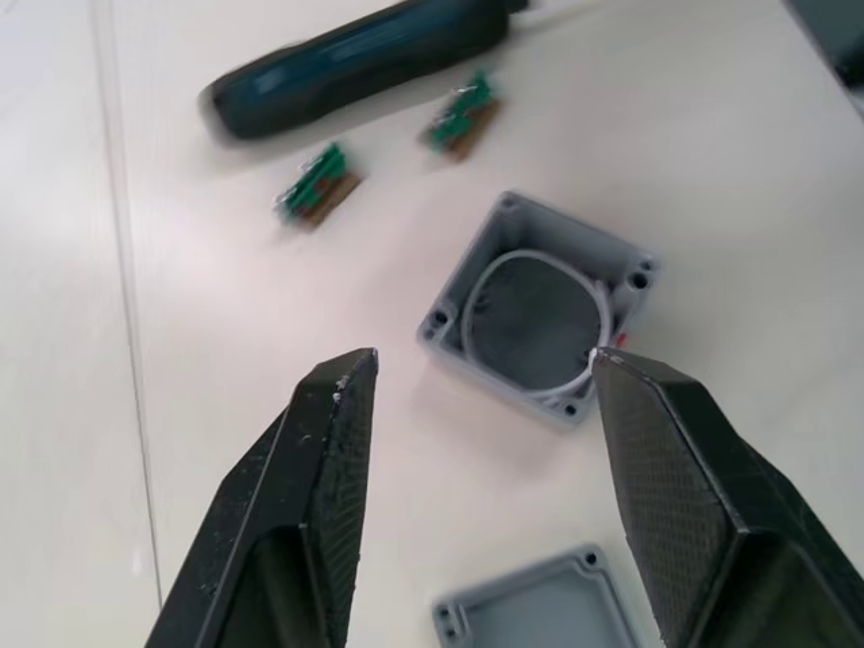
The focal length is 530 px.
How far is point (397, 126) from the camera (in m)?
0.286
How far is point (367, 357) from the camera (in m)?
0.093
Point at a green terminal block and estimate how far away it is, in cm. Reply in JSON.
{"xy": [328, 181], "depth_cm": 27.5}
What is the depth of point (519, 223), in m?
0.224
